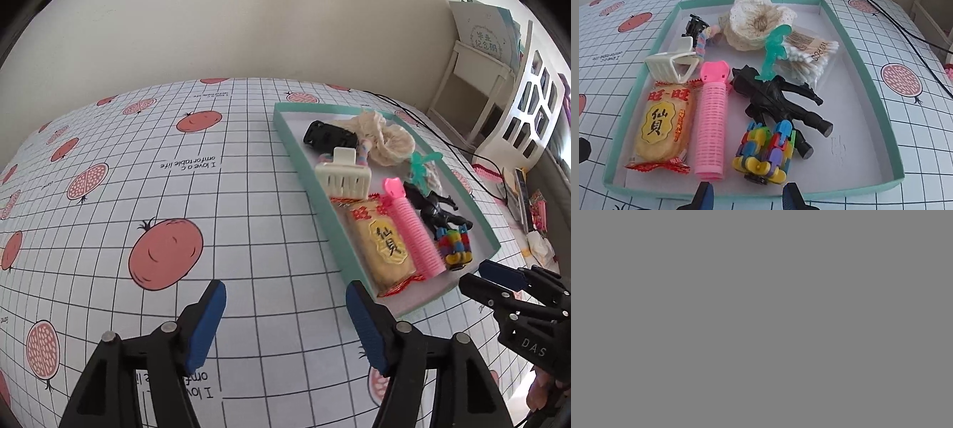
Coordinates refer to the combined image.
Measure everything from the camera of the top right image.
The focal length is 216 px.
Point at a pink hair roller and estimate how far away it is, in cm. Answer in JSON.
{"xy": [711, 126], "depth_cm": 17.2}
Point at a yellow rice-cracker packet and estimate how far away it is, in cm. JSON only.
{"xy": [664, 128], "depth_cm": 16.3}
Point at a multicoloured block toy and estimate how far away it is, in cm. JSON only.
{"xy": [765, 152], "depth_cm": 14.6}
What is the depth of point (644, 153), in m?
0.15
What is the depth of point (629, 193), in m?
0.15
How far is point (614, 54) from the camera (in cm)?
26.6
